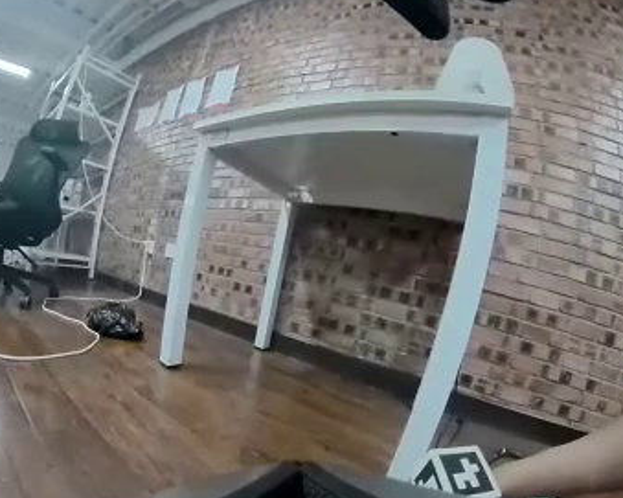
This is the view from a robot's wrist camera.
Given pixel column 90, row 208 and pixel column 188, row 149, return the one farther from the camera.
Comparing how far pixel column 90, row 208 and pixel column 188, row 149 are from the camera, the farther is pixel column 90, row 208.

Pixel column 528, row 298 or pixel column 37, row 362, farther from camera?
Looking at pixel column 528, row 298 and pixel column 37, row 362, the one further back is pixel column 528, row 298.

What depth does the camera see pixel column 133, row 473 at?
From where the picture was taken, pixel column 133, row 473 is about 28.9 centimeters away.

